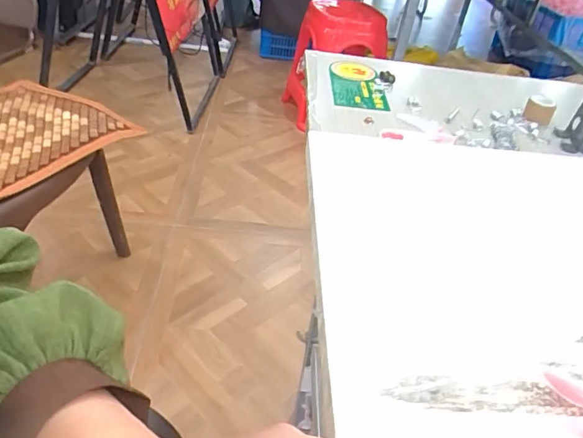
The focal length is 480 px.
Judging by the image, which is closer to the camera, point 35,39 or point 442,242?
point 442,242

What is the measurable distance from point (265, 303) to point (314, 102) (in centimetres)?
81.5

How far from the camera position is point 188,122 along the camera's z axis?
181.6 centimetres

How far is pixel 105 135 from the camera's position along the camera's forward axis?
3.321 ft

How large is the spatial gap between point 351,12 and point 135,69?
3.317ft

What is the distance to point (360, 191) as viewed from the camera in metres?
0.538

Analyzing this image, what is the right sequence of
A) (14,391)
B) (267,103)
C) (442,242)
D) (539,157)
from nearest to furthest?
(14,391), (539,157), (442,242), (267,103)

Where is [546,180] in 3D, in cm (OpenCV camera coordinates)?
(27.0, -4.0, 51.2)

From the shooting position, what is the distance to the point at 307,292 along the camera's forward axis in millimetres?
1335

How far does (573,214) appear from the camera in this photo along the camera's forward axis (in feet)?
1.725

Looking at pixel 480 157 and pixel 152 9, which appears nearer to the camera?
pixel 480 157

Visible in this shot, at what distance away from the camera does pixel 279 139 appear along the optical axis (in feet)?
6.303

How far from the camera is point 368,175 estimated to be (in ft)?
1.712

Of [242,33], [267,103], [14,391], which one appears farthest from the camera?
[242,33]

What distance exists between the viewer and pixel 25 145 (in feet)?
3.235

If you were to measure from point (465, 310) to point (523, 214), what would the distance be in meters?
0.137

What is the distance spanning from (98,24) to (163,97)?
75.1 centimetres

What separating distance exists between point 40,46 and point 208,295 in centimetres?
172.7

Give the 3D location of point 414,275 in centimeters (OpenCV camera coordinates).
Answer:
(15.1, 7.0, 59.5)

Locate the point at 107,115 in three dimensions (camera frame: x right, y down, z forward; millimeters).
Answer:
(-416, -235, 1099)

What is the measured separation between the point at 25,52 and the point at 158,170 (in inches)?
45.50

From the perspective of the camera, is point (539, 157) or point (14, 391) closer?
point (14, 391)

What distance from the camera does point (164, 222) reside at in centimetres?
148.7
